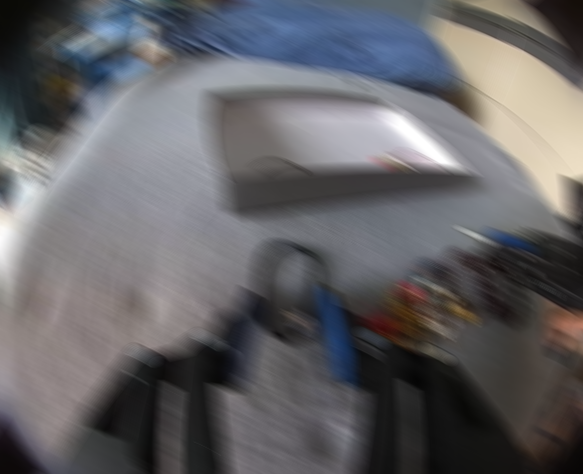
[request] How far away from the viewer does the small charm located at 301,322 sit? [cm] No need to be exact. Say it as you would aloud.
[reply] Twelve centimetres
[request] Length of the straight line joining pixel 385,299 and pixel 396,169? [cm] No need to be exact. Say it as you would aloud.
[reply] Ten centimetres
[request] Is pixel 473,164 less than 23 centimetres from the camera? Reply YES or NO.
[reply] NO
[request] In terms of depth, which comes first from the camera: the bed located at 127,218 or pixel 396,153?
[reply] The bed located at 127,218
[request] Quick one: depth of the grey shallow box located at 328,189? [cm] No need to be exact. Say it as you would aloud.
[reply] Sixteen centimetres
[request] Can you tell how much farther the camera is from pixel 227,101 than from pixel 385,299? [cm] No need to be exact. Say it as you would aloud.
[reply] Ten centimetres
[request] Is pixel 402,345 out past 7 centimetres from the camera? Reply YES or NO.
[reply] YES
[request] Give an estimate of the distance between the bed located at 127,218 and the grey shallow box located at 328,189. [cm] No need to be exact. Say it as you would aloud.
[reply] Sixteen centimetres
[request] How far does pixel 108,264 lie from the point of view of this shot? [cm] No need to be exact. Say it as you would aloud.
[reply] Twelve centimetres
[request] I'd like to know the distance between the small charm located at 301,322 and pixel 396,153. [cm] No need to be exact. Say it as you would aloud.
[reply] Twenty-five centimetres
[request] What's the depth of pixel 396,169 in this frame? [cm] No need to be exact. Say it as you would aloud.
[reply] Sixteen centimetres
